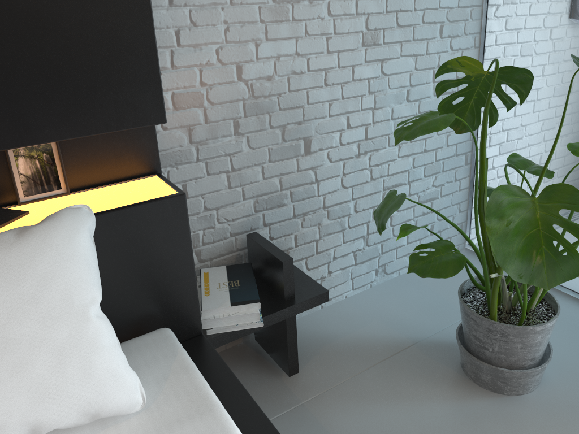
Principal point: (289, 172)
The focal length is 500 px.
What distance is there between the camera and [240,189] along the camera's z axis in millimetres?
1742

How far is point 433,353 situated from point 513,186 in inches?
37.2

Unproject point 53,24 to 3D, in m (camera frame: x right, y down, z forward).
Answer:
(-0.54, -0.34, 1.14)

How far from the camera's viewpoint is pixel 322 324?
200cm

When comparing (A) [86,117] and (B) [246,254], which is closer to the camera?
(A) [86,117]

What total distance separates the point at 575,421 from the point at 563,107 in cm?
113

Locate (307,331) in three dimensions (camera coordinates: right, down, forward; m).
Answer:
(0.07, 0.63, 1.96)

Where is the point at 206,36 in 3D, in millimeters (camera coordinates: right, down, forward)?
(-255, -419, 1538)

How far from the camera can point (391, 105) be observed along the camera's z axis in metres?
2.03

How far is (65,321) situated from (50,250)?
145 millimetres

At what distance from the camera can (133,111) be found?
129 cm

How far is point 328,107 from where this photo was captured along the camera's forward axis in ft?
6.09

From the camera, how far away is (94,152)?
4.49 ft

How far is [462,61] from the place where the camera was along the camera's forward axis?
1580 mm

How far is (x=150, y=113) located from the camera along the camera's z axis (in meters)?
1.31

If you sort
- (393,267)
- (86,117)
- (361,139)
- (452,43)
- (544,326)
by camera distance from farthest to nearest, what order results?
(393,267)
(452,43)
(361,139)
(544,326)
(86,117)

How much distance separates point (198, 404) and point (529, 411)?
1081 mm

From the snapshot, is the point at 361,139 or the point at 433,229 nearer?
the point at 361,139

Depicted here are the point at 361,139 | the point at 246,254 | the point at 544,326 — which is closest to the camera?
the point at 544,326

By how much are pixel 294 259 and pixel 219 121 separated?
650mm

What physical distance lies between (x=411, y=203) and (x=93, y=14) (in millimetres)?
1556

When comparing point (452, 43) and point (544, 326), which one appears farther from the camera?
point (452, 43)

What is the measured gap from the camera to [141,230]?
49.7 inches
